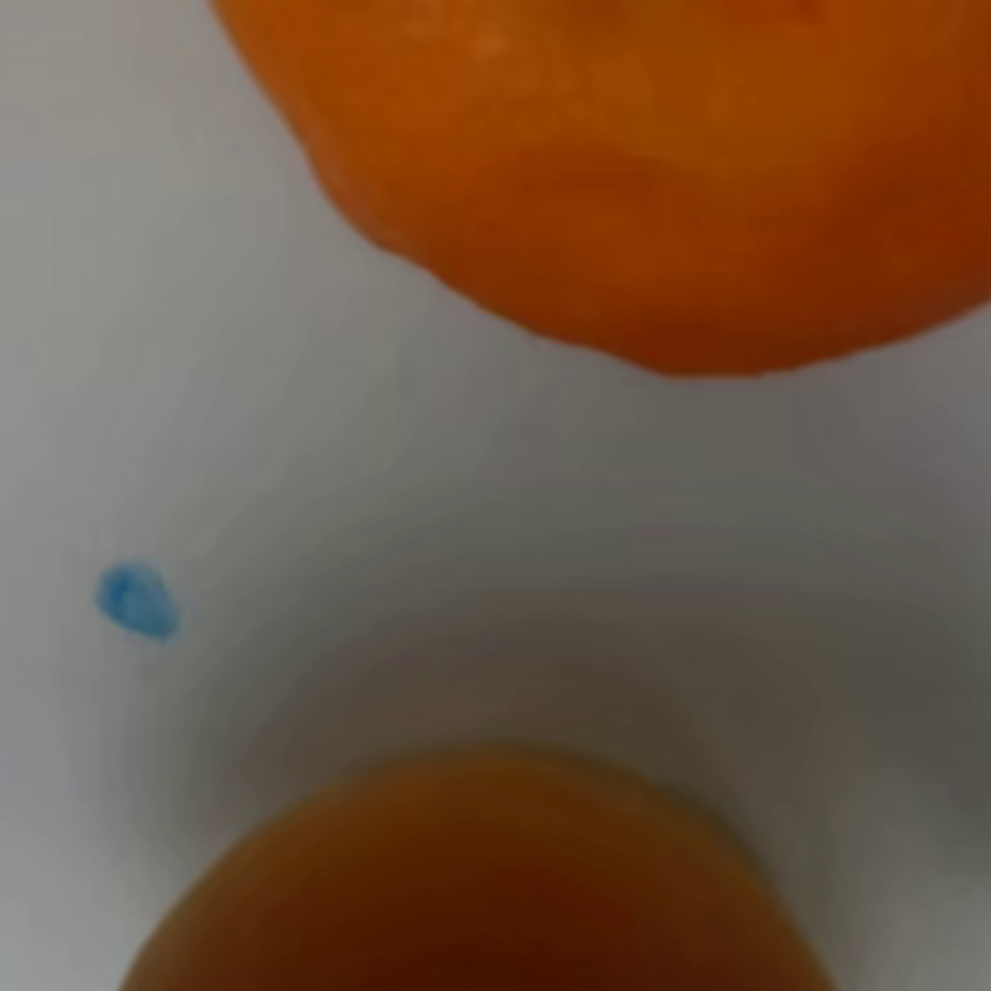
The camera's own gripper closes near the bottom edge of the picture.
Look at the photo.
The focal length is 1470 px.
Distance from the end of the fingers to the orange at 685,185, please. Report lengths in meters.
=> ~0.066 m
